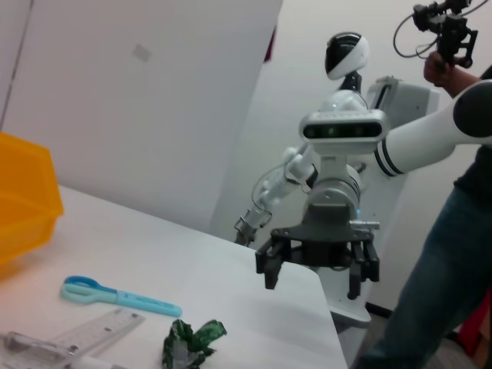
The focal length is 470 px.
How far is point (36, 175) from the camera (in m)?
0.48
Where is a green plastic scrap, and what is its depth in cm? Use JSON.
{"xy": [187, 350], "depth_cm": 40.4}
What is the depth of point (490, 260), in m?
1.22
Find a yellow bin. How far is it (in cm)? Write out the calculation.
Location: (31, 207)
Endpoints: (31, 144), (31, 249)
Size in the image = 249 - 144 = 105 px
True size ≈ 10.7 cm
Depth = focal length × true size / size in the image = 470 × 10.7 / 105 = 47.9 cm
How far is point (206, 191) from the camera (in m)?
0.85
